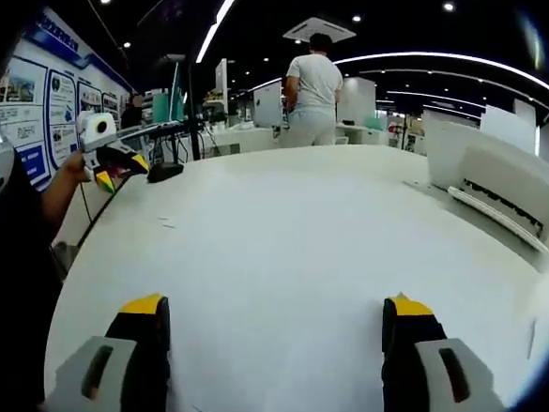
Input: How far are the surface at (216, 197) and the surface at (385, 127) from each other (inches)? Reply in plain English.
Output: The real-world distance between the surface at (216, 197) and the surface at (385, 127) is approximately 171.3 inches.
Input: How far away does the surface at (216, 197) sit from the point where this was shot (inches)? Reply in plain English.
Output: The camera depth at the surface at (216, 197) is 11.6 inches.
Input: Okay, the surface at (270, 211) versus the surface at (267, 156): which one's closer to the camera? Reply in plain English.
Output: Of the two, the surface at (270, 211) and the surface at (267, 156), the one nearest the camera is the surface at (270, 211).
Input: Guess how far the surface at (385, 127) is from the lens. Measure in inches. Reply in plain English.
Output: The surface at (385, 127) lies at roughly 137.2 inches from the camera.
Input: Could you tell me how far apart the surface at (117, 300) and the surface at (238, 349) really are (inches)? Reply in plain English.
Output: From the surface at (117, 300) to the surface at (238, 349) it is 4.3 inches.
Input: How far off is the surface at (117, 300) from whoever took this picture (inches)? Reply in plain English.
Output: In this image, the depth of the surface at (117, 300) is roughly 4.3 inches.
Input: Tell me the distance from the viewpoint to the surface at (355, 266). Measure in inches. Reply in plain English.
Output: The range from the camera to the surface at (355, 266) is 5.9 inches.
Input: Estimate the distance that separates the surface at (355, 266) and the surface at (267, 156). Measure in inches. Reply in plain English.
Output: Between the surface at (355, 266) and the surface at (267, 156), the distance is 18.5 inches.
